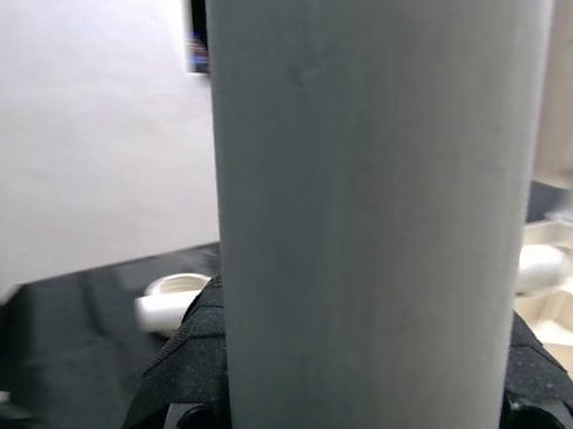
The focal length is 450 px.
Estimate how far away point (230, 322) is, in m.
0.059
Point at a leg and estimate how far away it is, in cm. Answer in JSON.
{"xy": [378, 216], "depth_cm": 5.8}
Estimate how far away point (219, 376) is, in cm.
6.2
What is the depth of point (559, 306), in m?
0.336
